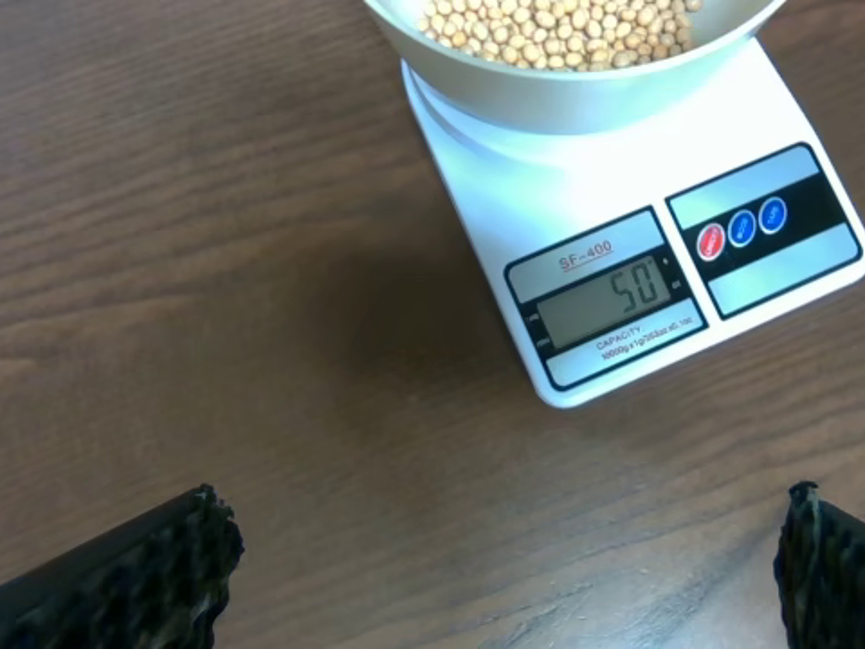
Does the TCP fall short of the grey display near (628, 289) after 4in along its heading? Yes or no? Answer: yes
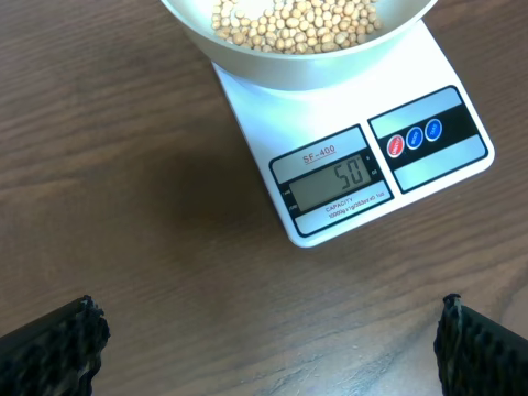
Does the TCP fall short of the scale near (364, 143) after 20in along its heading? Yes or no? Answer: no
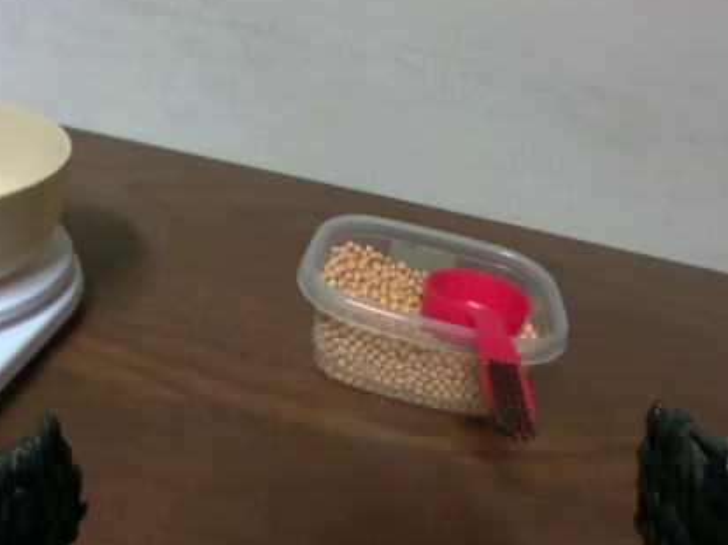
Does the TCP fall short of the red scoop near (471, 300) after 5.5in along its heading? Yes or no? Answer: yes
